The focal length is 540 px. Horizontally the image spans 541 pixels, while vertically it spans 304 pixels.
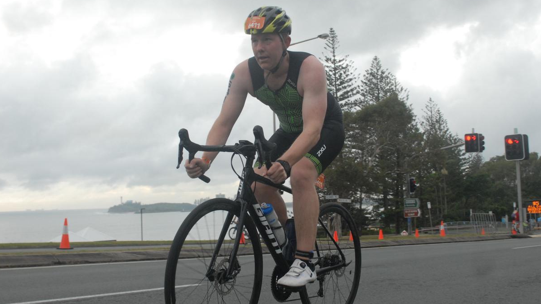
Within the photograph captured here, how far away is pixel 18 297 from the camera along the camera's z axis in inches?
183

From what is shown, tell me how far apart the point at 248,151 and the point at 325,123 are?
1040 mm

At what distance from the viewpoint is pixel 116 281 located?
233 inches

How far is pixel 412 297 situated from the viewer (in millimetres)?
4884

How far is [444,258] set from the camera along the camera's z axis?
9080mm

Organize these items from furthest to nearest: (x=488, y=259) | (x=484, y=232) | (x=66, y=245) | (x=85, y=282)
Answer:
(x=484, y=232)
(x=66, y=245)
(x=488, y=259)
(x=85, y=282)

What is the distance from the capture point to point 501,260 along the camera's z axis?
8.73 meters

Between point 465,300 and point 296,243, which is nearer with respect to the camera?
point 296,243

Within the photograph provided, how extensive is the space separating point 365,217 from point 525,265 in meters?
53.4

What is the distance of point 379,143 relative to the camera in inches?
2096

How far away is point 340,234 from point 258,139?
1.71 meters

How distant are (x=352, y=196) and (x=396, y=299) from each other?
4237cm

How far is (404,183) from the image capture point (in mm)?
63862

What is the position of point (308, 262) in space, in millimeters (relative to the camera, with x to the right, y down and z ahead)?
(243, 697, 3399)

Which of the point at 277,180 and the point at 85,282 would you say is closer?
the point at 277,180

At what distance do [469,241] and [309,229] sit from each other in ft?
64.1

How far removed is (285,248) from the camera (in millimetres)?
3409

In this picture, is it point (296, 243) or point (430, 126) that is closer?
point (296, 243)

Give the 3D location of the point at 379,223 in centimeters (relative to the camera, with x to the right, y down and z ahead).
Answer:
(1309, 856, 6469)

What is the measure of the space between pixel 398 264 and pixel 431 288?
273cm

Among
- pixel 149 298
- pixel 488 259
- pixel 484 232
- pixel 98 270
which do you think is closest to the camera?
pixel 149 298

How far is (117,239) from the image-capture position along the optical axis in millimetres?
61886

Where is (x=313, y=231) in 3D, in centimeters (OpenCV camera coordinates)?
(28, 51, 347)
